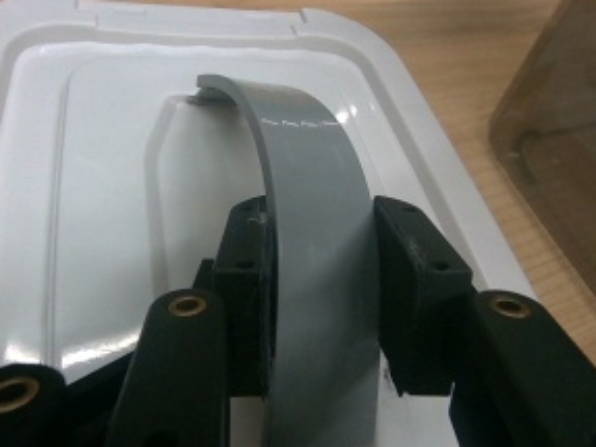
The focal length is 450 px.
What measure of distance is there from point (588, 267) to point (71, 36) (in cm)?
22.9

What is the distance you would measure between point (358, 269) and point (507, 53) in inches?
8.08

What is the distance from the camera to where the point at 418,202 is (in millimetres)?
177

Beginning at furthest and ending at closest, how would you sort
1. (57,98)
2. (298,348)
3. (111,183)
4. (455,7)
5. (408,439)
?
(455,7) > (57,98) > (111,183) > (408,439) > (298,348)

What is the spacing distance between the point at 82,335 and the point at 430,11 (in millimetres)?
233

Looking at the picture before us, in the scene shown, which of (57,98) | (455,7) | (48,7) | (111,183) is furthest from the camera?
(455,7)

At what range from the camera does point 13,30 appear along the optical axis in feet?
0.599

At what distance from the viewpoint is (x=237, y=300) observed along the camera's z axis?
0.243ft

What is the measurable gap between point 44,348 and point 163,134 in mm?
81

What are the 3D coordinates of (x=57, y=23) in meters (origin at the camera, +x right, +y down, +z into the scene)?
(-0.104, -0.086, 0.189)

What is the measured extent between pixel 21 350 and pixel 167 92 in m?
0.109

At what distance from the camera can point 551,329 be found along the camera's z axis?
0.066 meters

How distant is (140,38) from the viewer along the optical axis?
0.642 ft

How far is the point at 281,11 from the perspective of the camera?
0.222m

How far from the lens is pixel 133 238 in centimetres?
13.7

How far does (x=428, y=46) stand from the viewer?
23.0cm

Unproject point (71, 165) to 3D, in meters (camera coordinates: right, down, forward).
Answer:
(-0.078, -0.020, 0.152)

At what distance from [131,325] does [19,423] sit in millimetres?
84

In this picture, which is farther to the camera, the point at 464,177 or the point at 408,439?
the point at 464,177

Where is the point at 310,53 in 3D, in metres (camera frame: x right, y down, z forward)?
(0.006, -0.080, 0.210)

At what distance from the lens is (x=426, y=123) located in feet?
0.653

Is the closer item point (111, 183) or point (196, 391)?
point (196, 391)

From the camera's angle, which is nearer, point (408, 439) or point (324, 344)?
point (324, 344)
